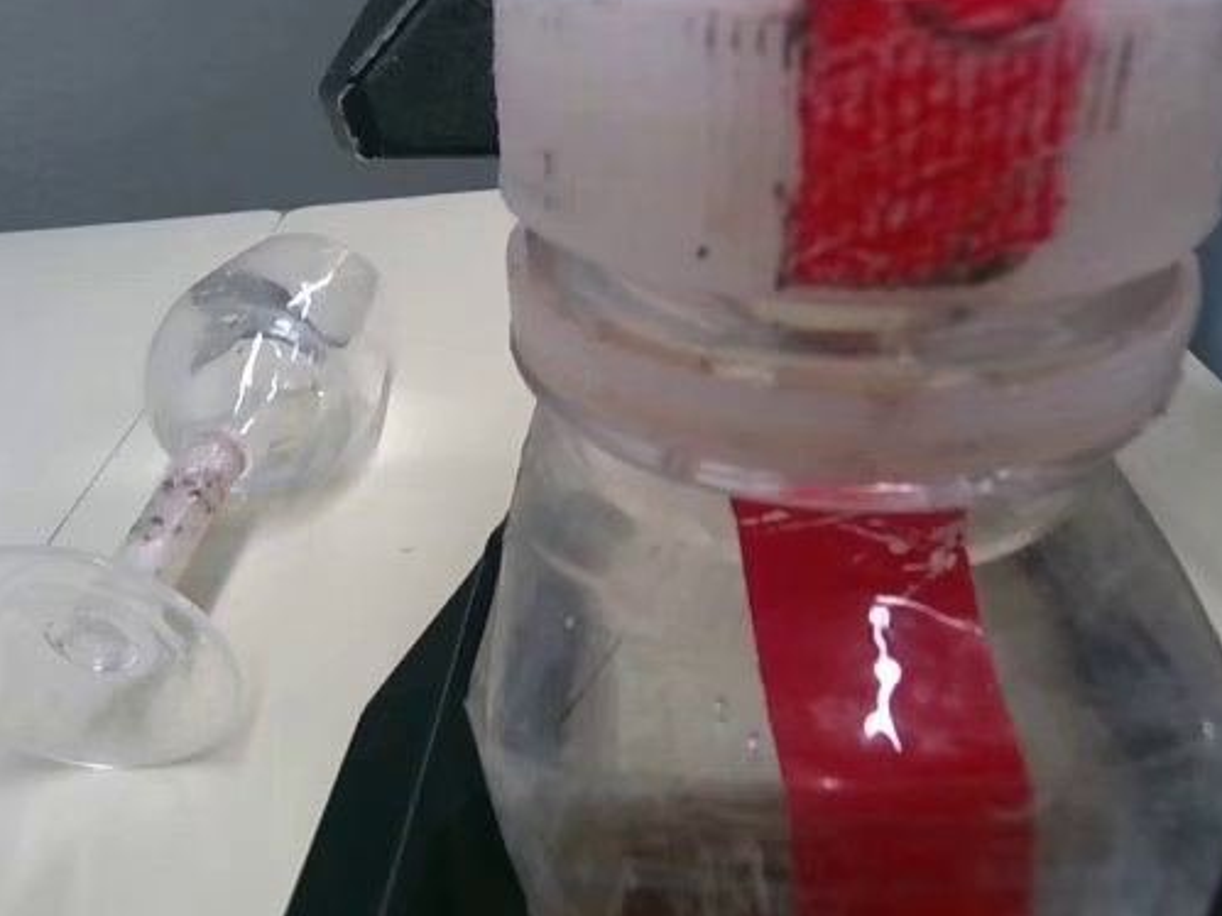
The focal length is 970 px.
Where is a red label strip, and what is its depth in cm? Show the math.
Position in the image: (941, 67)
Endpoints: (804, 88), (1076, 88)
Size in the image = 1076 − 804 = 272 px
Physical size ≈ 1.8 cm
Depth = focal length × physical size / size in the image = 970 × 1.8 / 272 = 6.4 cm
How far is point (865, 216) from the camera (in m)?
0.063
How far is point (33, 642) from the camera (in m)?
0.220
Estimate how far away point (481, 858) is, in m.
0.061
